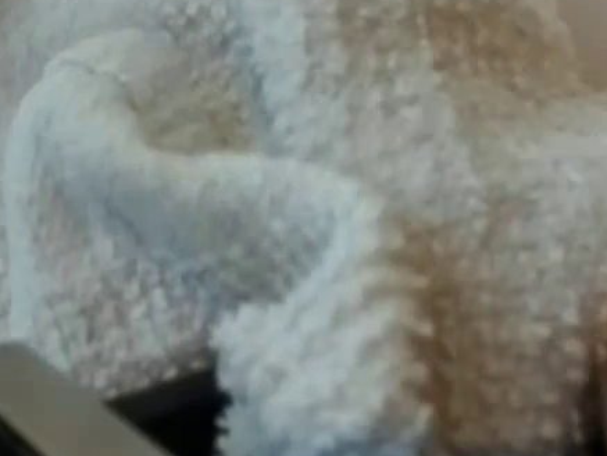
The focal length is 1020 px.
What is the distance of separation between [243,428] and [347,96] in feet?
0.140

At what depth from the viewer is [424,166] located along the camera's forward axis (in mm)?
124

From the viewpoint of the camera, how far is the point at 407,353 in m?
0.111

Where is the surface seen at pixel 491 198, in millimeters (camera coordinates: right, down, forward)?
(21, -3, 121)

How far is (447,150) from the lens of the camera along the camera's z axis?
0.407 feet

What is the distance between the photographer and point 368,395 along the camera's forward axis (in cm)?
10.7

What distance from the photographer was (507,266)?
0.120 m

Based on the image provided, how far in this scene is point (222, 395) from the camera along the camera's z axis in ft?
0.384

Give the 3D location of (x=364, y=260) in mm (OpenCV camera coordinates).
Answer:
(6, 3, 113)

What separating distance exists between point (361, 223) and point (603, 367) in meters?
0.031

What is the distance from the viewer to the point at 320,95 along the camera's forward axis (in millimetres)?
127

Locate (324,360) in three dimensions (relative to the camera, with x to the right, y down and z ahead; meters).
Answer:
(0.002, 0.014, 0.109)

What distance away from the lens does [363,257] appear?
0.113 m

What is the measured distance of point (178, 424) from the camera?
0.382 ft
